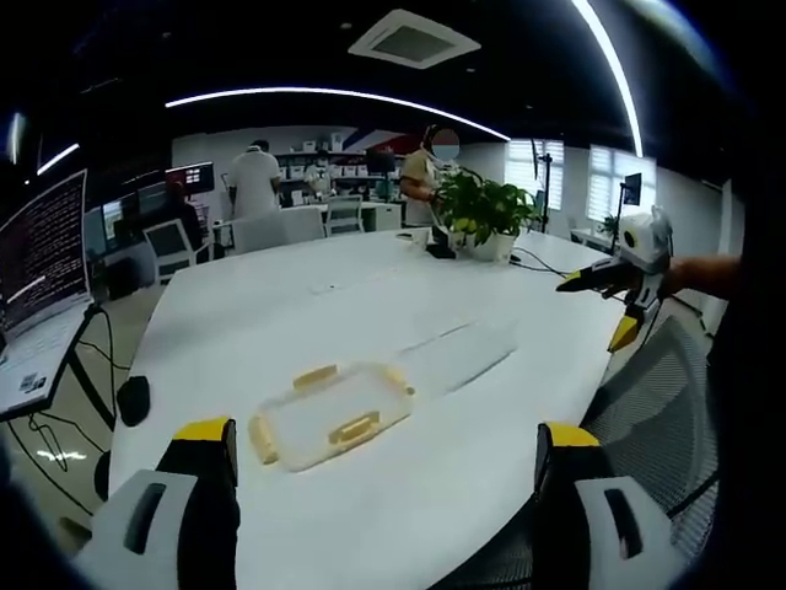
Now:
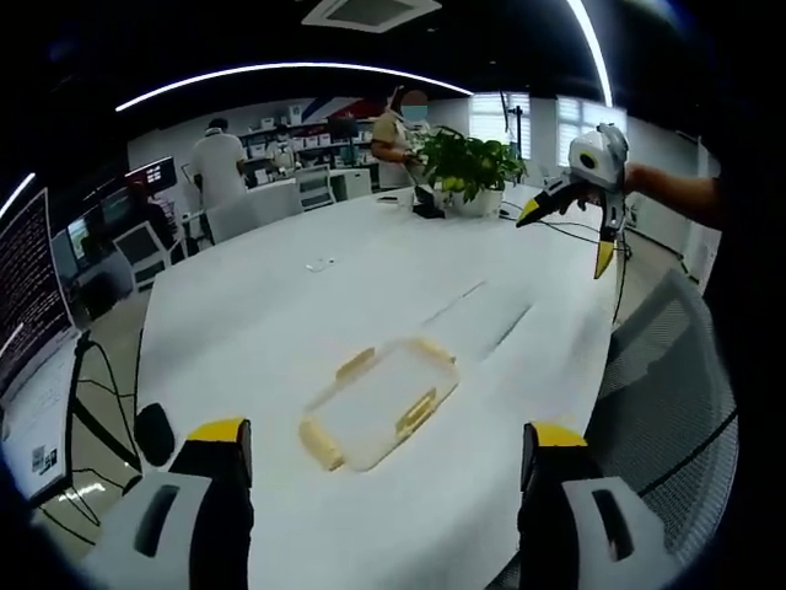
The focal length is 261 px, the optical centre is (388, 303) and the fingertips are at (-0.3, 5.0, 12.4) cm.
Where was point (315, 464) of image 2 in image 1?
[254, 455]
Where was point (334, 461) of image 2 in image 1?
[268, 456]
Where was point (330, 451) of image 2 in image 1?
[267, 446]
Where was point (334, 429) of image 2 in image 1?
[280, 429]
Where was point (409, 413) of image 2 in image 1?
[344, 428]
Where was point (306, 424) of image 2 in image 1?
[256, 419]
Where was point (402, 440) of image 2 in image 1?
[339, 452]
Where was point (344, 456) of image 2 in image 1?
[278, 453]
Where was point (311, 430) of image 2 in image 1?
[258, 425]
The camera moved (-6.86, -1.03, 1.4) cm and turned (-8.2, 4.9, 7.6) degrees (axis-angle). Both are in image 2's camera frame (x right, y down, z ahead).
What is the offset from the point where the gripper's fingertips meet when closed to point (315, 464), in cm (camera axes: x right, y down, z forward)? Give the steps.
Same point in image 1: (254, 455)
Lens distortion: too large to triangulate
Estimated depth: about 21.9 cm
Right of the camera: about -7.4 cm
Down from the camera: about 16.2 cm
From the fingertips = (right, down, depth) - fingertips = (-7.4, 16.2, 21.9) - (-0.3, 5.0, 12.4) = (-7.1, 11.2, 9.5) cm
Is that point where the fingertips would close? no
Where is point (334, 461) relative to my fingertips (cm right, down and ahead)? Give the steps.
Same point in image 1: (268, 456)
Lens distortion: too large to triangulate
Estimated depth: about 21.4 cm
Right of the camera: about -5.2 cm
Down from the camera: about 15.2 cm
From the fingertips = (right, down, depth) - fingertips = (-5.2, 15.2, 21.4) - (-0.3, 5.0, 12.4) = (-4.9, 10.2, 9.0) cm
Is that point where the fingertips would close? no
